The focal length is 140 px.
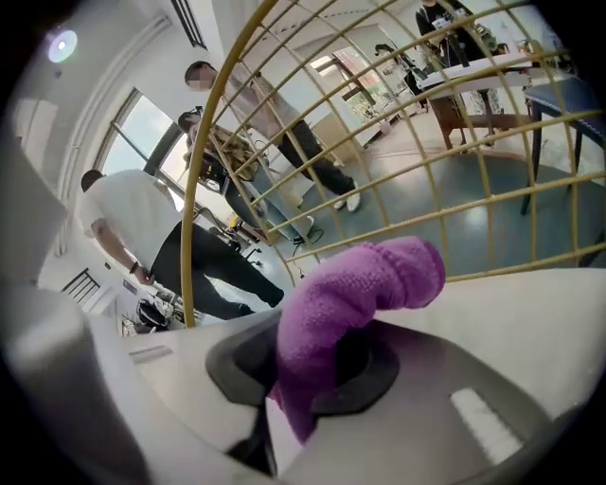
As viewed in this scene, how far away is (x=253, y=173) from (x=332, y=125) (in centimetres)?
196.9

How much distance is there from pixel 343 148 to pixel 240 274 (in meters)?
2.489

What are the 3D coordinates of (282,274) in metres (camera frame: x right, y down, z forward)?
(-0.216, 0.310, 1.280)

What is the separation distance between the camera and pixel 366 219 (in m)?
0.882

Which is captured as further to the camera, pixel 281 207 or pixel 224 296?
pixel 224 296

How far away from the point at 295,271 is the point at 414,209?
0.903 meters

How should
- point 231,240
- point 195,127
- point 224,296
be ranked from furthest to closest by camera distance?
point 224,296
point 231,240
point 195,127

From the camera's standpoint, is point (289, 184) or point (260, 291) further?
point (289, 184)

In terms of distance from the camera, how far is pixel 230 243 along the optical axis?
1.657m

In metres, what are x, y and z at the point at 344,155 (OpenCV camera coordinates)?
(0.652, -1.458, 2.226)

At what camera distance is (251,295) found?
1.480 metres

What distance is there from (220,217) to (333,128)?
8.573ft

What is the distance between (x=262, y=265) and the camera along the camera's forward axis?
67.95 inches

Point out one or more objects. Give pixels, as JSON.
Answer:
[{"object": "cloth", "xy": [360, 284]}, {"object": "seat", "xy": [529, 304]}]

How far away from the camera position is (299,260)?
1.163m

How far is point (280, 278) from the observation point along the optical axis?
4.157ft

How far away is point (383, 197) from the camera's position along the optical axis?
94.6cm

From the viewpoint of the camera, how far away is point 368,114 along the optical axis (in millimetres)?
2172
